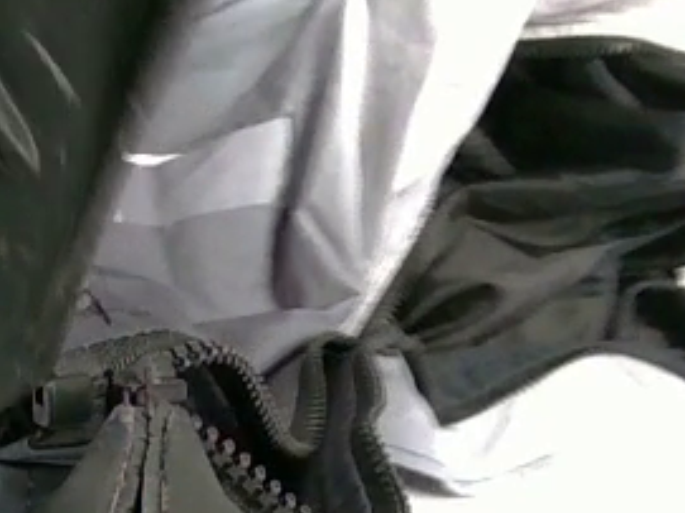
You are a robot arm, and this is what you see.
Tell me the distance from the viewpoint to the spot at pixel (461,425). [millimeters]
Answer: Looks like 428 mm.
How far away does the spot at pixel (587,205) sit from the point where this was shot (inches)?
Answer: Depth: 17.0 in.
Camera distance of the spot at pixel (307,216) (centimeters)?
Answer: Around 35.0 cm.
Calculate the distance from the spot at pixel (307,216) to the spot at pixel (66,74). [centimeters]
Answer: I'd say 25.5 cm.
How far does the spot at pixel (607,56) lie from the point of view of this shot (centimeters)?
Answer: Maybe 44.2 cm.
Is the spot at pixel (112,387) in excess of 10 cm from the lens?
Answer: Yes
